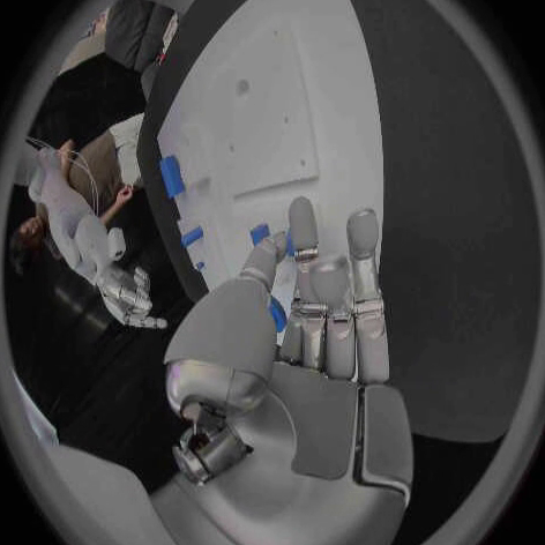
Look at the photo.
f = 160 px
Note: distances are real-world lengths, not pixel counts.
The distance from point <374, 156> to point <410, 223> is 48 mm.
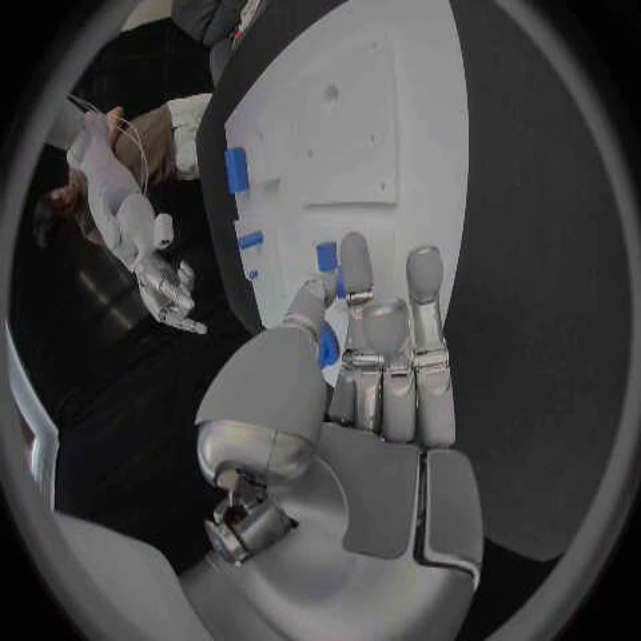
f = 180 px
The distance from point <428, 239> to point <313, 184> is 119 mm.
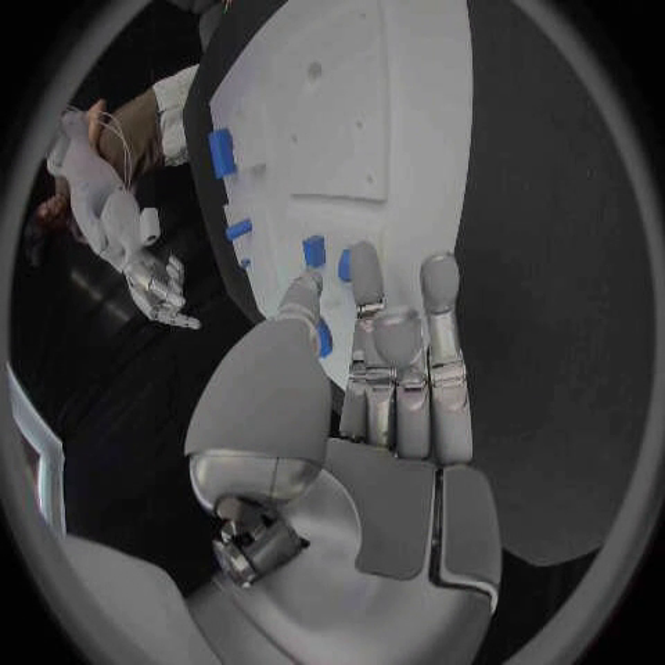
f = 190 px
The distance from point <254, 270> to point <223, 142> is 189 mm.
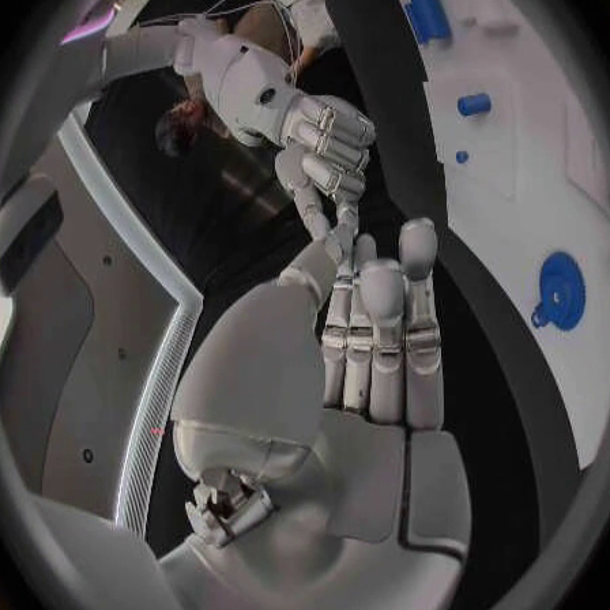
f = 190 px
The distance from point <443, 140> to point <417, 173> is 207 mm.
